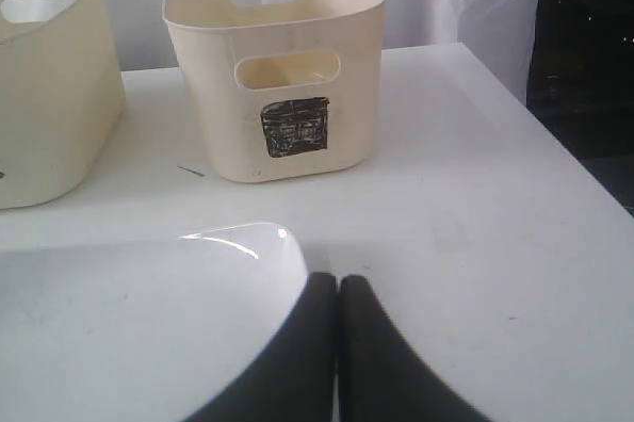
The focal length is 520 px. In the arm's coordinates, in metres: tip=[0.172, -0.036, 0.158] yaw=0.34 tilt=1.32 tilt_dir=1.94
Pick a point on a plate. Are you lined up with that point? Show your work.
Plate: pixel (137, 330)
Spot straight below the gripper: below the image
Error right in the image ~ -0.138 m
Error up in the image ~ 0.133 m
Image right, in the arm's axes = (cos(yaw), sin(yaw)) = (cos(0.34), sin(0.34)) = (0.943, 0.333)
Image up, in the arm's axes = (-sin(yaw), cos(yaw)) = (-0.333, 0.943)
Move = error right * image right + error up * image up = -0.138 * (0.943, 0.333) + 0.133 * (-0.333, 0.943) = (-0.174, 0.079) m
Target = tip + move = (0.172, -0.036) + (-0.174, 0.079) = (-0.002, 0.043) m
Distance to move = sqrt((-0.174)**2 + 0.079**2) = 0.191 m
Lined up (within 0.02 m)? 0.191 >= 0.02, so no
